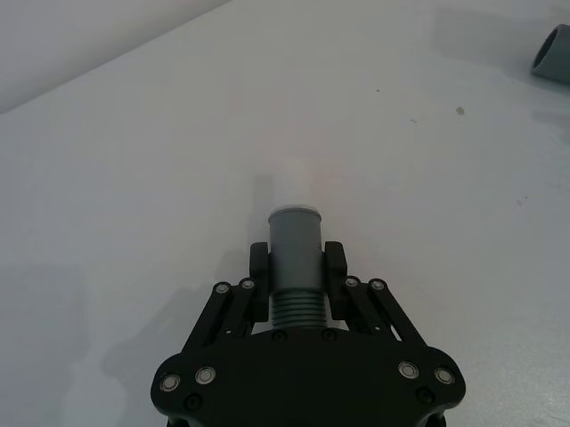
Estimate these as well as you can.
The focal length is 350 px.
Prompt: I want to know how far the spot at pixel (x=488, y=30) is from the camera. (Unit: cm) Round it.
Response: 27 cm

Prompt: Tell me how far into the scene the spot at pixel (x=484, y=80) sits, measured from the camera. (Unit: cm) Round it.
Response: 24 cm

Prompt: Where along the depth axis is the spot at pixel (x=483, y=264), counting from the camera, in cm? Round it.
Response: 18 cm

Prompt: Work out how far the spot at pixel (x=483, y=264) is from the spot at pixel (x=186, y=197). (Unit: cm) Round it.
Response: 17 cm

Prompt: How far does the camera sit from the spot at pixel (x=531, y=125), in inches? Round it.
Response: 9 in

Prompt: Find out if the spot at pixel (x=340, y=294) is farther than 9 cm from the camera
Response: Yes

